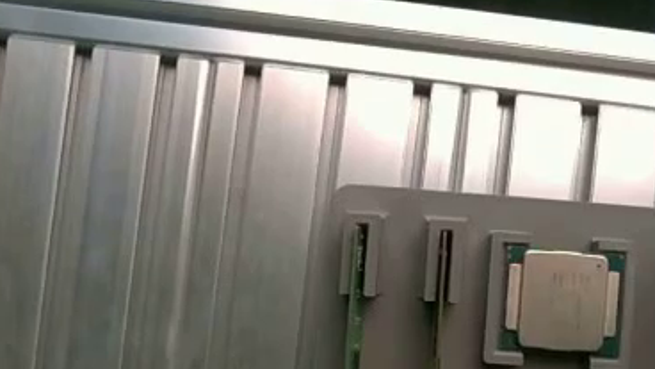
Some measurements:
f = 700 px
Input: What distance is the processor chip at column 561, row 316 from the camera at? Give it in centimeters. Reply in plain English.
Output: The processor chip at column 561, row 316 sits 30.7 cm from the camera.
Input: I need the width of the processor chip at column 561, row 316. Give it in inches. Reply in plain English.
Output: The span of the processor chip at column 561, row 316 from edge to edge is 1.7 in.
